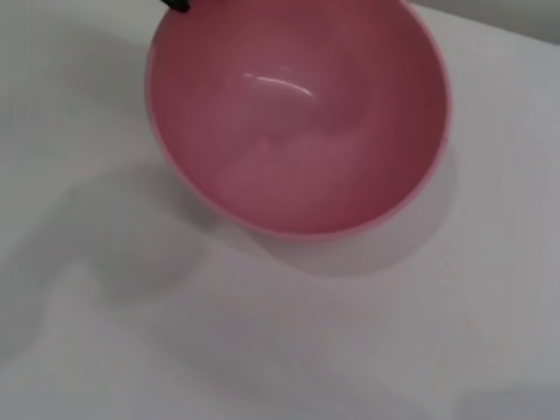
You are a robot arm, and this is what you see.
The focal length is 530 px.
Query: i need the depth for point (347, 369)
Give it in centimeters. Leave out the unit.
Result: 29
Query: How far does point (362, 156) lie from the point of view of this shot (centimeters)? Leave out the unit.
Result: 33
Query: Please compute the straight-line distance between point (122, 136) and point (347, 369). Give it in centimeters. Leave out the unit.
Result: 21
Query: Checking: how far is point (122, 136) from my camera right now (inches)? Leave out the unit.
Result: 14
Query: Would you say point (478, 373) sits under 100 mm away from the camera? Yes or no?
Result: no
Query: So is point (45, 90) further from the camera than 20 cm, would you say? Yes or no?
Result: yes
